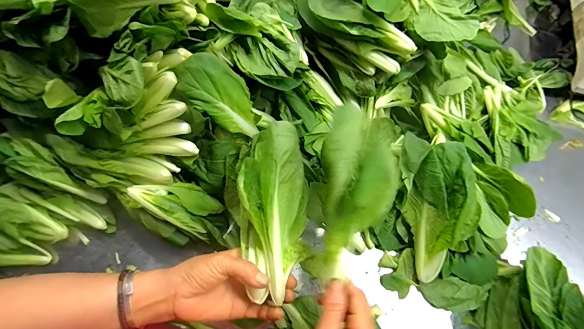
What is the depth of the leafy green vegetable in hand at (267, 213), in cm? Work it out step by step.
Edge pixels: (267, 127), (281, 305)
Physical span ~ 20.4 cm
Span in pixels = sqrt((281 - 267)**2 + (305 - 127)**2) = 179 px
Focal length ~ 310 px
Depth = focal length * physical span / span in pixels = 310 * 20.4 / 179 = 35.3 cm
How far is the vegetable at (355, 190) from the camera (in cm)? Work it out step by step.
Edge pixels: (343, 104), (343, 276)
Physical span ~ 17.8 cm
Span in pixels = 276 - 104 = 172 px
Depth = focal length * physical span / span in pixels = 310 * 17.8 / 172 = 32.1 cm
